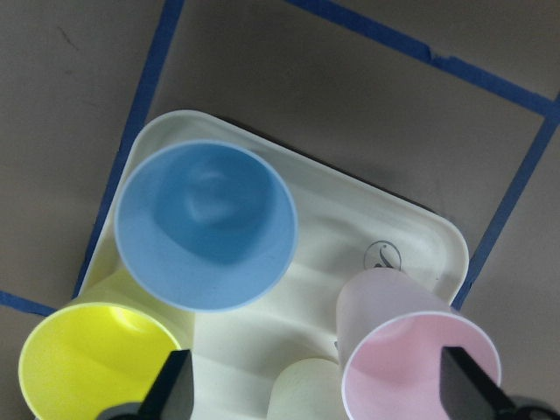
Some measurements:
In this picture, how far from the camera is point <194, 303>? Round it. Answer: 7 in
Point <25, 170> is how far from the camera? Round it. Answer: 9 in
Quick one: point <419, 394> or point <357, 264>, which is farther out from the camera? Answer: Point <357, 264>
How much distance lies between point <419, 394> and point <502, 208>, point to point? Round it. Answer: 5 in
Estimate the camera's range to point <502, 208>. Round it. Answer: 10 in
